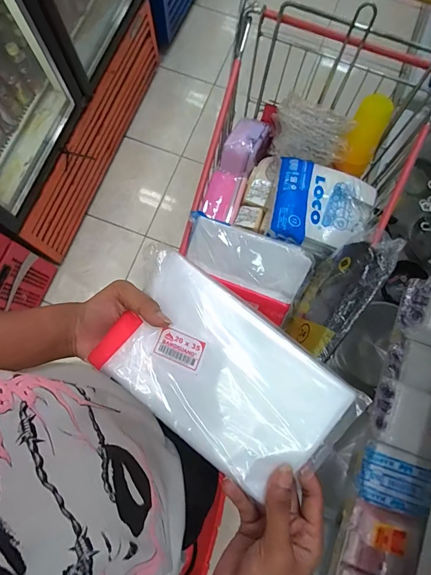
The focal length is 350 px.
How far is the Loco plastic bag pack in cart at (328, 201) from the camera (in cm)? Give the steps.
Edges: (274, 195), (366, 226)
Actual span ≈ 18.8 cm
Span in pixels = √((366 - 274)² + (226 - 195)²) = 97 px
Distance from the camera = focal length × actual span / span in pixels = 350 × 18.8 / 97 = 67.8 cm
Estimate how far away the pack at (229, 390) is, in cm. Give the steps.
Edges: (127, 313), (324, 462)
Actual span ≈ 22.5 cm
Span in pixels = √((324 - 127)² + (462 - 313)²) = 247 px
Distance from the camera = focal length × actual span / span in pixels = 350 × 22.5 / 247 = 31.9 cm
